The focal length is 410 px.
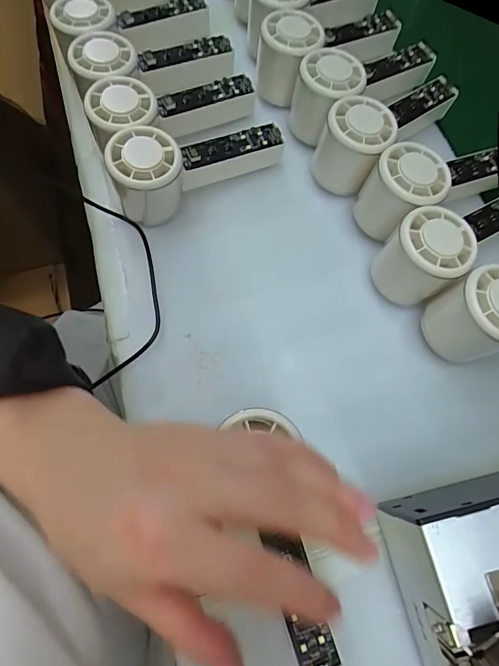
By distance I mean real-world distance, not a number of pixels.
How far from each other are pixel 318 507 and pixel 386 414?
6.28 inches

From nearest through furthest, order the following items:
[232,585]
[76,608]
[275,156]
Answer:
[232,585]
[76,608]
[275,156]

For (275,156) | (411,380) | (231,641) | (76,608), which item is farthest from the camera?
(275,156)

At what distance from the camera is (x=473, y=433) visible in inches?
12.22

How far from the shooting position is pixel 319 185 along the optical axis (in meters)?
0.369

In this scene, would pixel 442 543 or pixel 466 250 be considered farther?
pixel 466 250

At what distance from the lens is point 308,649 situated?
0.745 feet

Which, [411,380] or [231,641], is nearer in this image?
[231,641]

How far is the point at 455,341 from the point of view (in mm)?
295

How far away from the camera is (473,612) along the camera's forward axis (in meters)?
0.194

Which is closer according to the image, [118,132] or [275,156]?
[118,132]

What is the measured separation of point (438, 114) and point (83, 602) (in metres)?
0.479

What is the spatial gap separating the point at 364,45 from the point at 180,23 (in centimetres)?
18.2

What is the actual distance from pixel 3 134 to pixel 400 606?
0.590 meters

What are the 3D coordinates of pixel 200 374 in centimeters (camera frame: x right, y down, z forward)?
(-3.7, 3.2, 31.4)

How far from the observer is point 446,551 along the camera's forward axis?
202 mm

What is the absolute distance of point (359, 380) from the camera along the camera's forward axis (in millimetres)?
313

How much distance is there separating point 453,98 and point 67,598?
49.1 cm

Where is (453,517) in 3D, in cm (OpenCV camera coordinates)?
(10.4, 9.3, 20.7)

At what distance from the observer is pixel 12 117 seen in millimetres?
447

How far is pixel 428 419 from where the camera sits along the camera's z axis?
0.312 meters

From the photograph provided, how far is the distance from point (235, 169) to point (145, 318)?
0.152 m

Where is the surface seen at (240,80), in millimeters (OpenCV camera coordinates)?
(-9, -232, 375)
